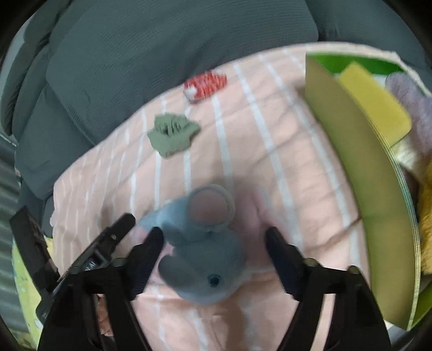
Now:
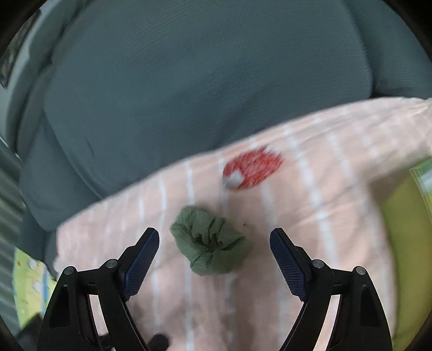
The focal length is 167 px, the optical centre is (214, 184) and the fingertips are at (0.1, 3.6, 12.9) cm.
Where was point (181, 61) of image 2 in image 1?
[157, 26]
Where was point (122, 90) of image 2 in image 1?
[115, 49]
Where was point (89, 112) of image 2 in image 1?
[88, 69]
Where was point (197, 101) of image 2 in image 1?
[168, 51]
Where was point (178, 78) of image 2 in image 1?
[155, 37]
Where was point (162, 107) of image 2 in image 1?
[144, 57]
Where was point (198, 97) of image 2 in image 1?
[168, 47]
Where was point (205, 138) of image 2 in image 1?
[174, 78]
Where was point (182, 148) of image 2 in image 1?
[159, 86]
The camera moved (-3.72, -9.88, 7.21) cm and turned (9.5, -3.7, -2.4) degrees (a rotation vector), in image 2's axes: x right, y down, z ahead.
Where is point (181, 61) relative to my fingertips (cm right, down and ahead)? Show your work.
In image 1: (157, 26)
Lens distortion: too large to triangulate
Depth ≈ 15.0 cm
Right of the camera ≈ -3.8 cm
Down from the camera ≈ -14.0 cm
Offset = (right, down, depth) - fingertips = (-3.8, -14.0, 15.0) - (0.1, 3.6, 12.9) = (-3.9, -17.6, 2.1) cm
Between the fingers? no
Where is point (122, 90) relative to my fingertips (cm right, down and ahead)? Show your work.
In image 1: (115, 49)
Lens distortion: too large to triangulate
Depth ≈ 17.4 cm
Right of the camera ≈ -12.5 cm
Down from the camera ≈ -12.8 cm
Offset = (right, down, depth) - fingertips = (-12.5, -12.8, 17.4) - (0.1, 3.6, 12.9) = (-12.6, -16.4, 4.5) cm
Between the fingers? no
